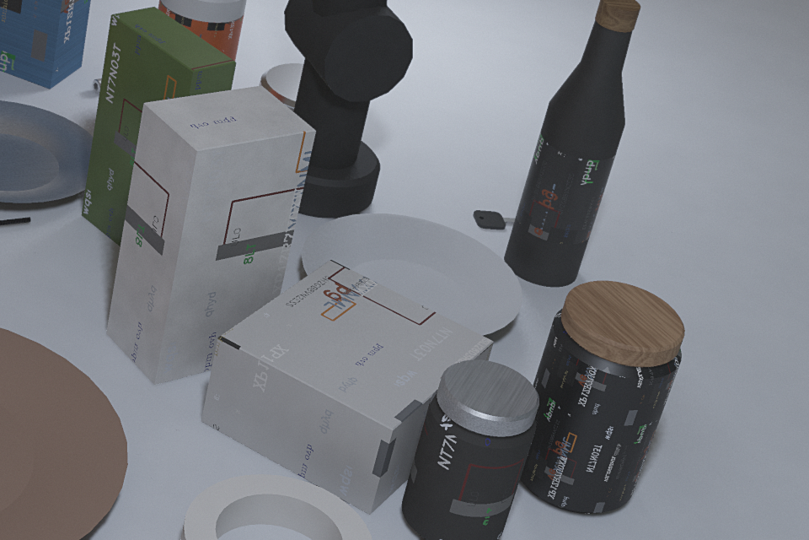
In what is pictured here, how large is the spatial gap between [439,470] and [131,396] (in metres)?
0.22

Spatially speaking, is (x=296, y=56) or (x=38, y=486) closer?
(x=38, y=486)

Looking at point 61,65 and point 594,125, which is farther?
point 61,65

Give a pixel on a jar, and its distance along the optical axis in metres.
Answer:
[471,452], 1.087 metres

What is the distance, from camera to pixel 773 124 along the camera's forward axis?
5.859 ft

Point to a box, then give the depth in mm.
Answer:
(336, 381), 1139 mm

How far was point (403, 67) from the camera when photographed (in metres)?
1.40

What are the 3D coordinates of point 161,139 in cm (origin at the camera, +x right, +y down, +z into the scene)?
(-15.2, -8.2, 114.6)

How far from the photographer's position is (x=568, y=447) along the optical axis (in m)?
1.16

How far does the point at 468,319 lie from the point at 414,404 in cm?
22.5

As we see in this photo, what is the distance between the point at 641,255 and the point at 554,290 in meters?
0.11

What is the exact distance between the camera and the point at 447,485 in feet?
3.62

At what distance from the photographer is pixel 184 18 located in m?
1.46

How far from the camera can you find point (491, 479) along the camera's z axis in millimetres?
1099

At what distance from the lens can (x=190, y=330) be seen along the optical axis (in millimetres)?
1201

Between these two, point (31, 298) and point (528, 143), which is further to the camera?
point (528, 143)

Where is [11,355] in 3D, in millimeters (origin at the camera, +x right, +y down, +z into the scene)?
(-254, 55, 1181)

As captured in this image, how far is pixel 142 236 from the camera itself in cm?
118.5

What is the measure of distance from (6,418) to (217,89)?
276mm
